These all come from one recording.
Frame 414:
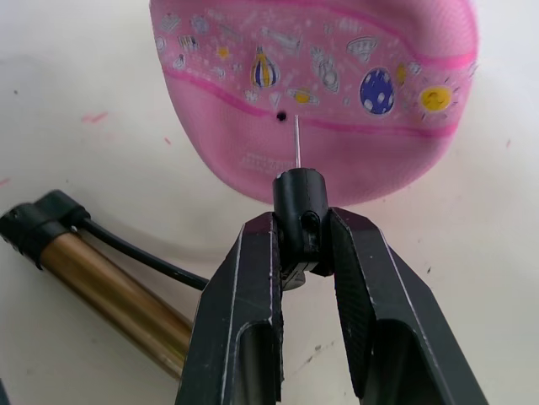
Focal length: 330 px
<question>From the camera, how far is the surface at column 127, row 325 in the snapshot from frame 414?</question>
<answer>Roughly 181 millimeters.</answer>
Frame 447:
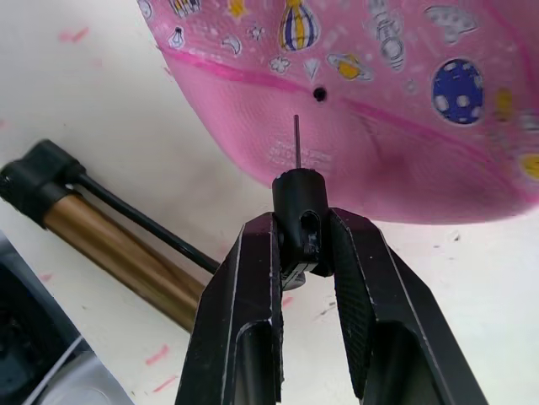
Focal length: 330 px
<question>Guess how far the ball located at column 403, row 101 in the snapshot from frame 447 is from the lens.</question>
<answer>Close to 122 millimeters.</answer>
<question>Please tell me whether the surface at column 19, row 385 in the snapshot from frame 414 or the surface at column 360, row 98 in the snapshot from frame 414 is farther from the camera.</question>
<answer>The surface at column 19, row 385 in the snapshot from frame 414 is the farther one.</answer>
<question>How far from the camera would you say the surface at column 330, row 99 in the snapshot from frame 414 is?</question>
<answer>It's 179 millimeters away.</answer>
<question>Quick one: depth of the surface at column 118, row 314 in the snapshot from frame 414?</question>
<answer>Close to 184 millimeters.</answer>
